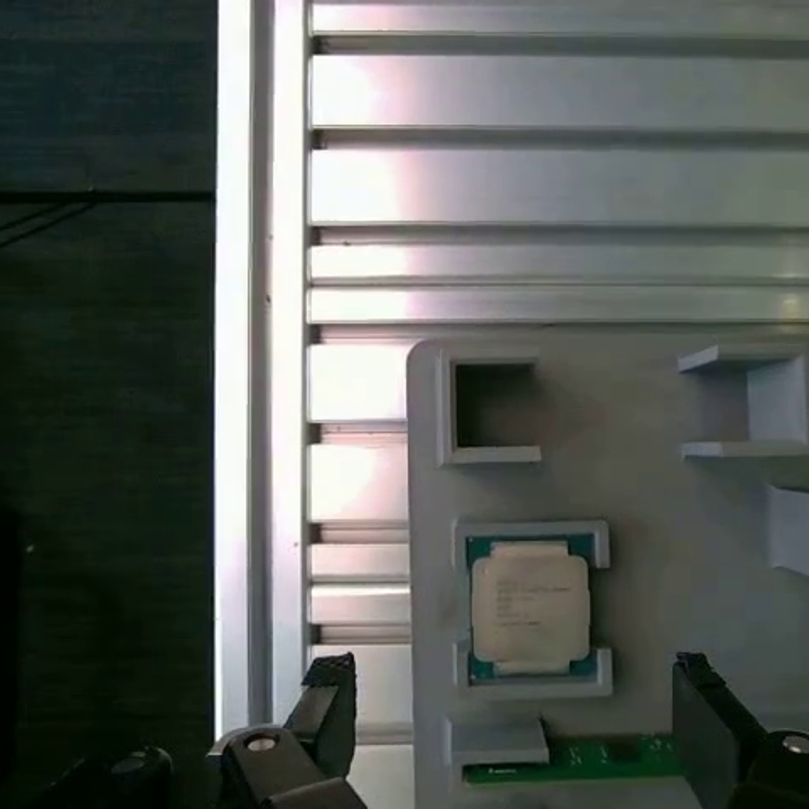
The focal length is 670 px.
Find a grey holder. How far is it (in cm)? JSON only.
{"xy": [754, 386], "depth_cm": 26.0}
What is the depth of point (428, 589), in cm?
26.0
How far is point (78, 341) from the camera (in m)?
1.118
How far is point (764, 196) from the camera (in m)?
0.275
